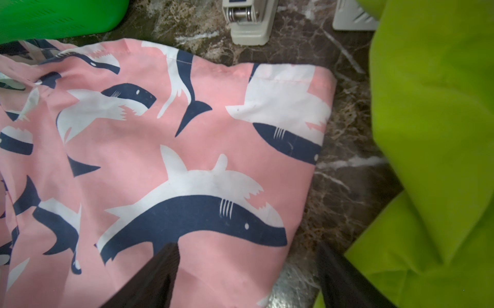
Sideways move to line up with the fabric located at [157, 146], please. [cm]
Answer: 8 centimeters left.
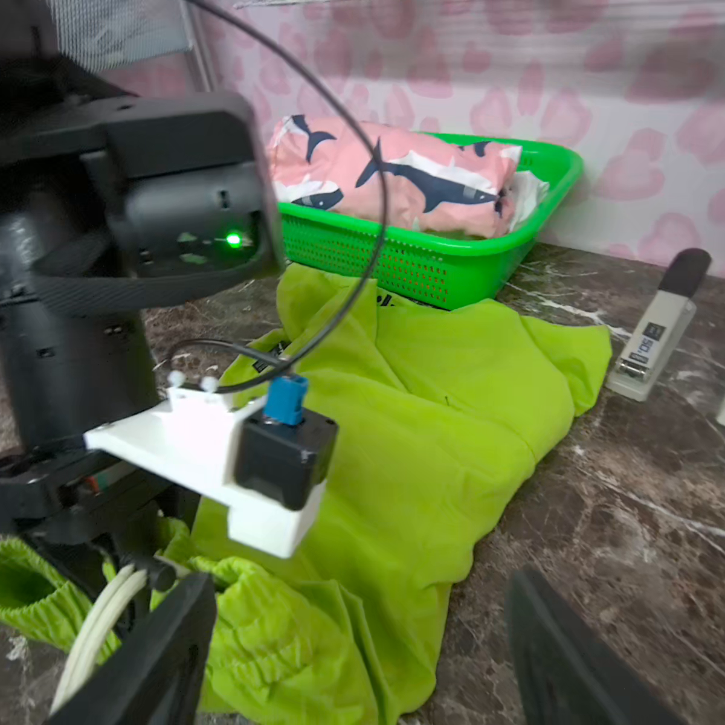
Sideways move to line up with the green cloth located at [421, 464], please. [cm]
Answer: 4 centimeters right.
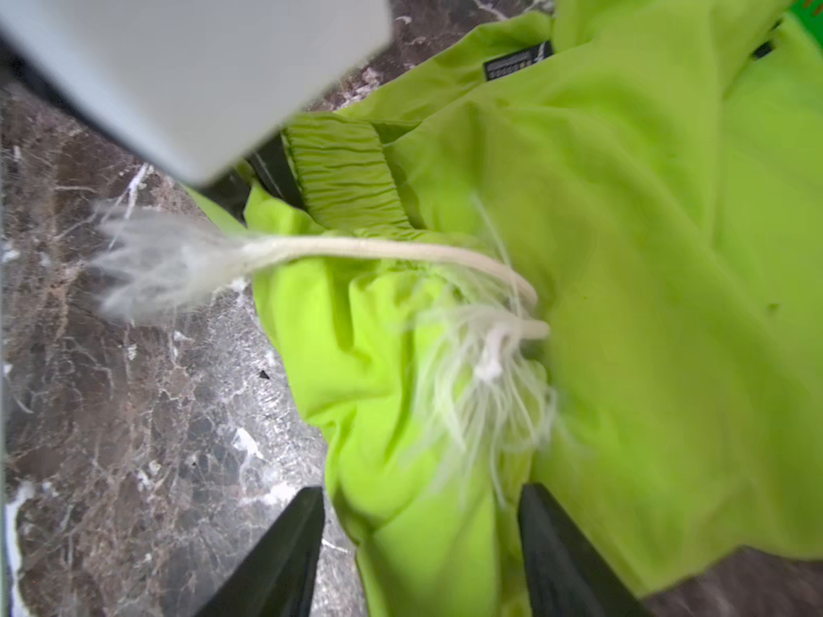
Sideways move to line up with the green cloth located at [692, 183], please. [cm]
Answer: 12 centimeters right.
